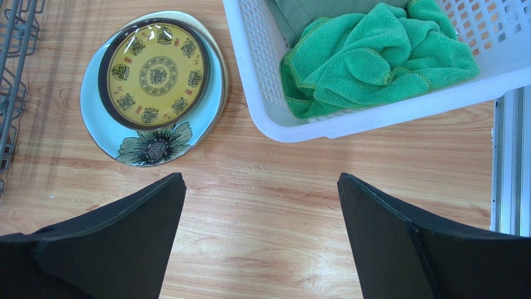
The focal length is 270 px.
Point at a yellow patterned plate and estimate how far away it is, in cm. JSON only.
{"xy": [154, 69], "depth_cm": 35.6}
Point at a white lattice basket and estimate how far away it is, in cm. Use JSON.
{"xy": [491, 22], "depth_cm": 25.8}
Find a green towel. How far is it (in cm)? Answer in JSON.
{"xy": [369, 59], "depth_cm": 24.0}
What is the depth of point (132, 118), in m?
0.35
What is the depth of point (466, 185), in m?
0.30
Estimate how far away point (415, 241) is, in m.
0.07
